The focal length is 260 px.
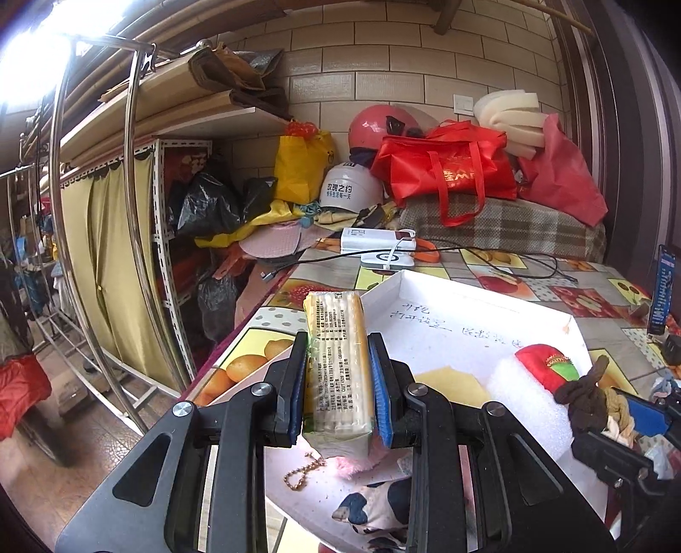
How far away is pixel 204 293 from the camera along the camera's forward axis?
83.0 cm

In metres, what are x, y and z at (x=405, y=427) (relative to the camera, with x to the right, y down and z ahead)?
(0.020, 0.044, 0.067)

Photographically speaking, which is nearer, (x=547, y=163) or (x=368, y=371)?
(x=368, y=371)

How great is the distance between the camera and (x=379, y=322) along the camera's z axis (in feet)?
0.974

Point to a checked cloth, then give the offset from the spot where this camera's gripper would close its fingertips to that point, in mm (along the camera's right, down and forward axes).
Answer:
[502, 225], offset (465, -184, 495)

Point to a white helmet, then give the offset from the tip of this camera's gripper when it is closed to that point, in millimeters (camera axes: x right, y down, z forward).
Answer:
(349, 189), offset (37, -305, 636)

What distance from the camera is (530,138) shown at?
1.879 ft

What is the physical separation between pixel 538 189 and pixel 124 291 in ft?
5.091

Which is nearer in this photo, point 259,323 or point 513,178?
point 259,323

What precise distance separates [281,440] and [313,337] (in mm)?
49

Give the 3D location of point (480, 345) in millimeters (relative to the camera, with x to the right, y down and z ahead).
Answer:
(157, 74, 250)

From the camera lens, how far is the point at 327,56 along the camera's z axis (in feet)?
2.610

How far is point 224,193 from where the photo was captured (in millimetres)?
767

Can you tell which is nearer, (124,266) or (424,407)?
(424,407)

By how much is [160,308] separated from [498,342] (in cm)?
97.2

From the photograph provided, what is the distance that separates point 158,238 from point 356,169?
68.5 cm

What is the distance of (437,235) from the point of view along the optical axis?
2.244 ft

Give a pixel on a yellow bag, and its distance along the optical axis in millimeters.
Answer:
(301,166), 744 millimeters

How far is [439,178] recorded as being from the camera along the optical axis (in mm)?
600

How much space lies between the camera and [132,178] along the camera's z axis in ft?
1.548

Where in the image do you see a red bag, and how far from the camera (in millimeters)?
[446,169], 602 millimeters

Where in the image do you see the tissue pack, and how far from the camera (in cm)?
(336, 361), 9.9 cm
